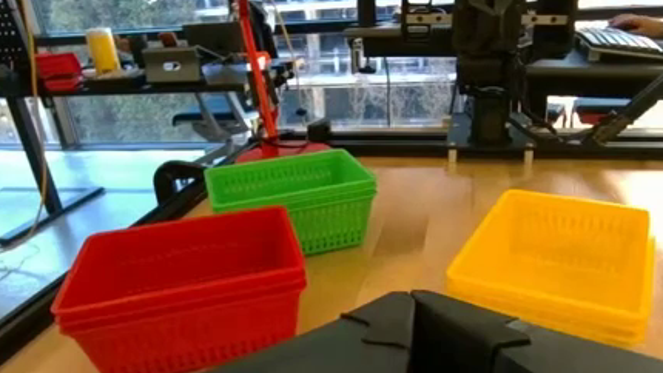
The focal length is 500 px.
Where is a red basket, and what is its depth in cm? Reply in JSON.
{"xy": [178, 298], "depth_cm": 31.6}
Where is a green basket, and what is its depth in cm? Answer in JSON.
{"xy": [321, 171], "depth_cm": 57.2}
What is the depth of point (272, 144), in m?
0.726
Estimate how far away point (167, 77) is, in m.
2.255
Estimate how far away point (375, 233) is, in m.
0.541
